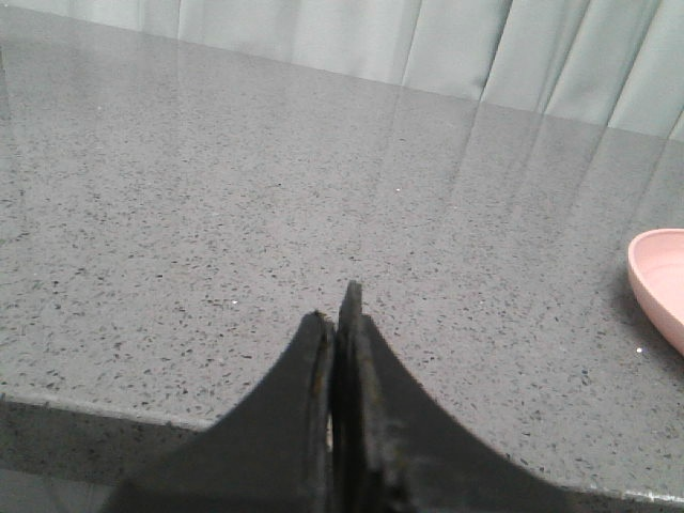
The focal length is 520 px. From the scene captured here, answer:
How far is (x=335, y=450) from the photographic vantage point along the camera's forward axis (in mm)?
105

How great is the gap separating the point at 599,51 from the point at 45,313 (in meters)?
0.748

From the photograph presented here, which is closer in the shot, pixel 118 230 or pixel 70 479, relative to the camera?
pixel 70 479

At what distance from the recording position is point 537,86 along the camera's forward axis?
29.31 inches

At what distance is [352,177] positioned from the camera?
1.335ft

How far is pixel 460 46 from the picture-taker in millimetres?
724

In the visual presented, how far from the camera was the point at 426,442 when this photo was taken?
69mm

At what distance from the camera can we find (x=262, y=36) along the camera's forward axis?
73.0 centimetres

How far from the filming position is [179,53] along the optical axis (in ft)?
2.178

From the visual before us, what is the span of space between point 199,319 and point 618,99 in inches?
28.72

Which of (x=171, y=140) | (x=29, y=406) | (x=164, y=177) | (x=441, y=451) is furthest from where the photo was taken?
(x=171, y=140)

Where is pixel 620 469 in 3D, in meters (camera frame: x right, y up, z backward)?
(0.104, -0.089, -0.198)

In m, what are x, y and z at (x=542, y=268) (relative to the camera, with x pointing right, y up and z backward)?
(0.125, -0.023, -0.329)

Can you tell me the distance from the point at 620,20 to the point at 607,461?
0.679m

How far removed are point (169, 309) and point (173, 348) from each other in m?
0.025

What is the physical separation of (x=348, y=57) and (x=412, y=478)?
0.731 metres

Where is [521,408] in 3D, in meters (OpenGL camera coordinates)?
(0.073, -0.072, -0.216)

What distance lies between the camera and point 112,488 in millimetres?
192

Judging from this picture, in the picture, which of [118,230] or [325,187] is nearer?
[118,230]

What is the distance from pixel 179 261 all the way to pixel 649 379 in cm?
23.4

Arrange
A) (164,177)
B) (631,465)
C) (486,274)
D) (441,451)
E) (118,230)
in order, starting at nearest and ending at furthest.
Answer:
(441,451)
(631,465)
(118,230)
(486,274)
(164,177)

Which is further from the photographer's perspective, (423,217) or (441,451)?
(423,217)

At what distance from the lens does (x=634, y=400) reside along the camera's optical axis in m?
0.235
